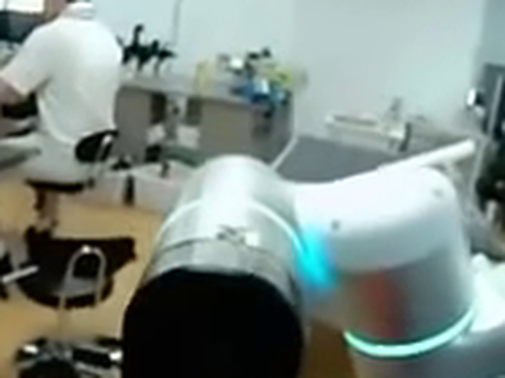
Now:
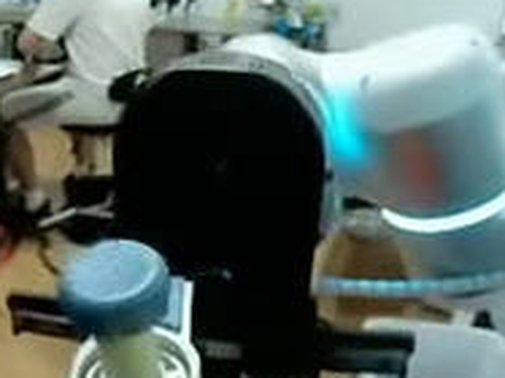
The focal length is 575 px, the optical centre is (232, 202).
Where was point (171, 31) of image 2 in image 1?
[139, 89]
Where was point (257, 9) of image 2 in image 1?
[226, 72]
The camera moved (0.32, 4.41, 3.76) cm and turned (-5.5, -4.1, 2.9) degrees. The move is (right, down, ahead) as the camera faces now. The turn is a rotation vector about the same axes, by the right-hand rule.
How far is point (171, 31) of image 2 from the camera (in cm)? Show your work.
Same point in image 1: (139, 89)
Lens distortion: too large to triangulate
Depth by eye ≈ 365.0 cm
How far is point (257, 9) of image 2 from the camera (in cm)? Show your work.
Same point in image 1: (226, 72)
Lens distortion: too large to triangulate
Depth by eye ≈ 365.4 cm
